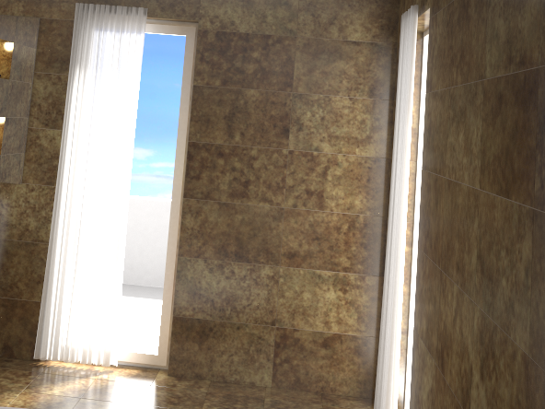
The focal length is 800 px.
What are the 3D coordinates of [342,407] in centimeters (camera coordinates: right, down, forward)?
(40, 113, 499)

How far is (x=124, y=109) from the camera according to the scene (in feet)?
16.5

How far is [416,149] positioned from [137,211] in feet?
11.9

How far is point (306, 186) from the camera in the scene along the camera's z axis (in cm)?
508

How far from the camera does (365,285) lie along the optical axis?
16.8 ft

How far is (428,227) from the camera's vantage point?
3.61 meters

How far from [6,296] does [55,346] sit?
446 mm

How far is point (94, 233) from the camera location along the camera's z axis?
16.7 ft

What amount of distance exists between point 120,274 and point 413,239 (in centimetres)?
182

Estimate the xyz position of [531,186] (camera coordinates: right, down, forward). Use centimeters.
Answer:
(66, -5, 212)

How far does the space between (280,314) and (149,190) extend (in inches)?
632

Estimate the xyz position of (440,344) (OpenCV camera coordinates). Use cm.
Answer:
(63, 51, 327)

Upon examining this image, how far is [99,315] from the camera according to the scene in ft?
16.9

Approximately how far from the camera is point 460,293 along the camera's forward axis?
2.93 meters

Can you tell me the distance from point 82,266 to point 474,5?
3.19 m

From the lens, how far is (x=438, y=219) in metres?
3.38

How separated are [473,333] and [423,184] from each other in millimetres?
1158

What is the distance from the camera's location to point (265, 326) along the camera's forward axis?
16.9ft
